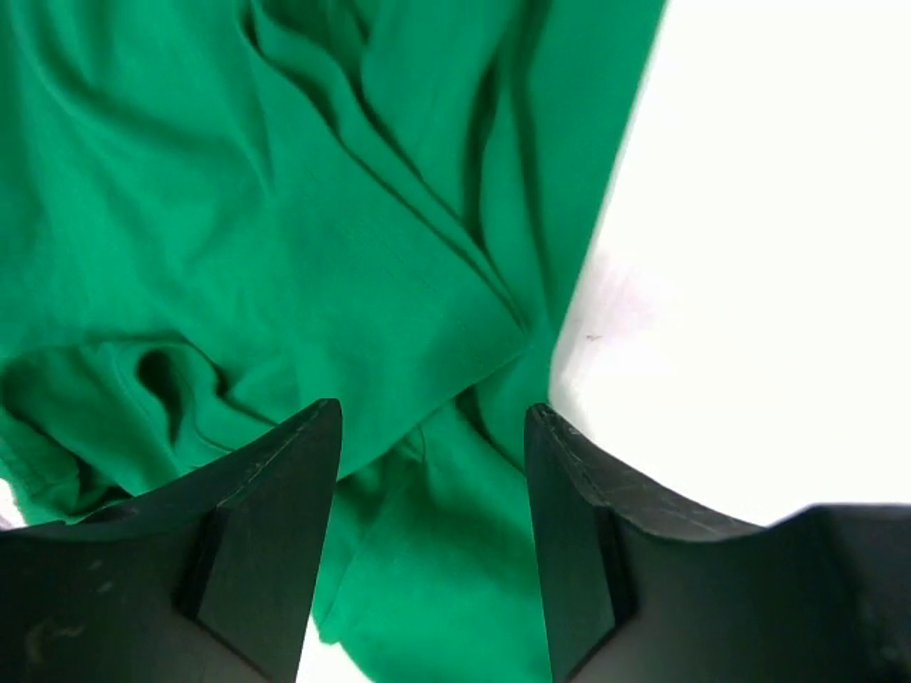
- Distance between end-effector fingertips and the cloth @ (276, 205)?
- 102 mm
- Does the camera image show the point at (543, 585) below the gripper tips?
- yes
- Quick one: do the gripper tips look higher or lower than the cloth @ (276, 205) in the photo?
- lower
